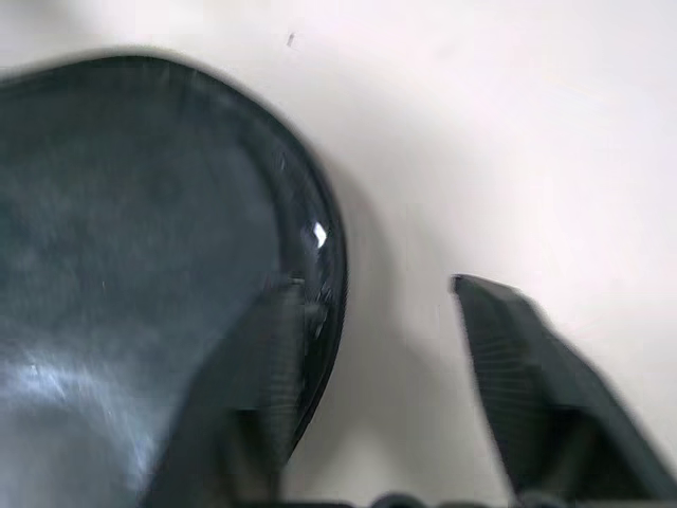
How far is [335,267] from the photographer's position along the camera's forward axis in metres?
0.13

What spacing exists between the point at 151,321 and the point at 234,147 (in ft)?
0.21

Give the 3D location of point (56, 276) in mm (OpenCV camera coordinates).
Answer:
(-90, 8, 135)

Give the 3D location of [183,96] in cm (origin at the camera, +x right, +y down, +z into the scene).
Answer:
(-5.5, -5.7, 15.4)

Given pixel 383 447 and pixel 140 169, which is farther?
pixel 140 169

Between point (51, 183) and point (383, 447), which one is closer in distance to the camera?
point (383, 447)

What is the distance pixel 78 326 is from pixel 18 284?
1.03 inches

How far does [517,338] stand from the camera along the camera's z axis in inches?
2.94

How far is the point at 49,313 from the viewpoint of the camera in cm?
12.9

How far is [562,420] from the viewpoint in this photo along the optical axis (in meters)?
0.07

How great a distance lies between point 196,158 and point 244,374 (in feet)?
0.33

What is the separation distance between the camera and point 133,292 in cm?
13.2

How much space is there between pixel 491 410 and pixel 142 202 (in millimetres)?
125

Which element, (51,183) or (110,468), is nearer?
(110,468)

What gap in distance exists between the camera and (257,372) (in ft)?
0.23

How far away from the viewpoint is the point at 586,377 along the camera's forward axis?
68 mm

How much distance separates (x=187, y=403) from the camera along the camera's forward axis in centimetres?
6.5

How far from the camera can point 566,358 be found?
0.231 feet

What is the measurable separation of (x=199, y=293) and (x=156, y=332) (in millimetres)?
17

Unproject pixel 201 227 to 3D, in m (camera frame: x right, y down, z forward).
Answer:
(-0.043, -0.008, 0.138)

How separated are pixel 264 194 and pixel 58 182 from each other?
0.08 metres
